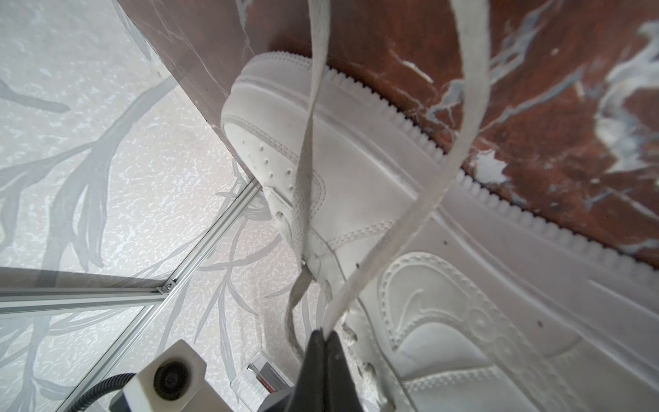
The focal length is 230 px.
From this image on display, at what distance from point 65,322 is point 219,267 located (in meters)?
0.319

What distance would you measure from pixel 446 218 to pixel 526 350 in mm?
49

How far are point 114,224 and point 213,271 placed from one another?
30.5 centimetres

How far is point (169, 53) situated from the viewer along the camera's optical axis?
264 mm

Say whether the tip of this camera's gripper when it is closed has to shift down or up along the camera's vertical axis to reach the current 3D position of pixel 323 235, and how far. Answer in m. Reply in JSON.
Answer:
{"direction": "up", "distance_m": 0.038}

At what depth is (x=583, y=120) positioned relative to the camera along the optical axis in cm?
6.9

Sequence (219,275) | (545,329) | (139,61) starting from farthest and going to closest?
(219,275)
(139,61)
(545,329)

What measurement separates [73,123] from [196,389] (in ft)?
1.207

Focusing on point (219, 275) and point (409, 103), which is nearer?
point (409, 103)

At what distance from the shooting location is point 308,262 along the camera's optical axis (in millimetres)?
118

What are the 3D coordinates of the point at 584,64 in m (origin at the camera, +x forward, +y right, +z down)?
(0.060, 0.068, -0.035)

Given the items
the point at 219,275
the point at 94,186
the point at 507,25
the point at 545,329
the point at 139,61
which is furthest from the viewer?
the point at 219,275

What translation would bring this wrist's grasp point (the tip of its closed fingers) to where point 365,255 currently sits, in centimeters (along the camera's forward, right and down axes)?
(0.4, 2.0, -3.1)

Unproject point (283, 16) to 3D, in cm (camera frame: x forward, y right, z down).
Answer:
(11.3, -1.8, -8.7)

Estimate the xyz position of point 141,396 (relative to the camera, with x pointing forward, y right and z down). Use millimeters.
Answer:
(131, -101, 100)

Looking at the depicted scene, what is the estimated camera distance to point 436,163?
0.352 ft

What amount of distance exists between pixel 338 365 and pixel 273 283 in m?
0.652

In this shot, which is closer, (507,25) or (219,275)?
(507,25)

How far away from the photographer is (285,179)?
108 mm

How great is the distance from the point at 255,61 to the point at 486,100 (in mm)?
117

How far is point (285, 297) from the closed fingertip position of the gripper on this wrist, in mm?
619

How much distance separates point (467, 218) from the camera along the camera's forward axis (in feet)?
0.334

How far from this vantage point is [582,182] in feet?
0.269

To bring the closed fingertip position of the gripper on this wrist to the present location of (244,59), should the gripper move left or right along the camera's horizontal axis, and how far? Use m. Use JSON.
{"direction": "left", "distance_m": 0.055}

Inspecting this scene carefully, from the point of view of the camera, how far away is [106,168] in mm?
376

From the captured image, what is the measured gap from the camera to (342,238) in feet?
0.338

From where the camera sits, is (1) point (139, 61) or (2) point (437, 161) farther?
(1) point (139, 61)
